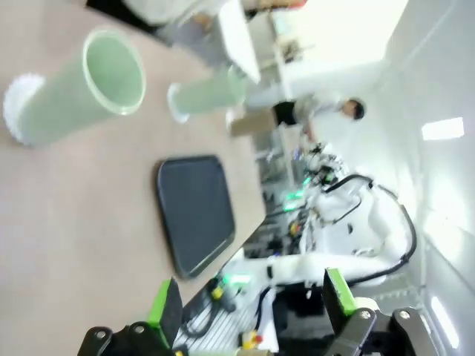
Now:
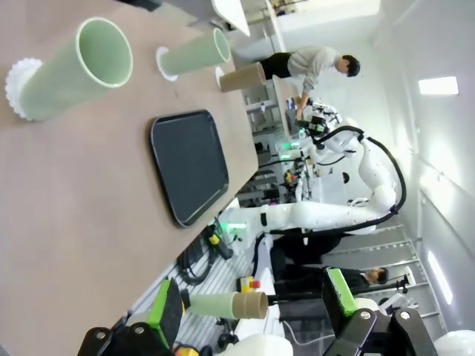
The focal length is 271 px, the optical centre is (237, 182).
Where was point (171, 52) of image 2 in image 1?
[184, 90]
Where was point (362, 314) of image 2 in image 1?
on the gripper
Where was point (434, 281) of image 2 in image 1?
[438, 326]
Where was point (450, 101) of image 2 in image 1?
[453, 145]
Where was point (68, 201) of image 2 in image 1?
[62, 241]
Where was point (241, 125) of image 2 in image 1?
[249, 173]
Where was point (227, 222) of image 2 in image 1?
[231, 274]
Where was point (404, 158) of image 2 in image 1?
[409, 205]
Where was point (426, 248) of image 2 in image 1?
[430, 294]
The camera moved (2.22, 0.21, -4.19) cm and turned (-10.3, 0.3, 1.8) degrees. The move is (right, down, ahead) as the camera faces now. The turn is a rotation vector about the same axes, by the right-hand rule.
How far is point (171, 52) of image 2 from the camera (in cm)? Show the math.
Match in image 1: (184, 90)
Lens distortion: too large to triangulate
Depth ≈ 59.7 cm
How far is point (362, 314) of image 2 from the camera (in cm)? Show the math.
Match in image 1: it moves with the camera, so can't triangulate
Depth ≈ 8.6 cm
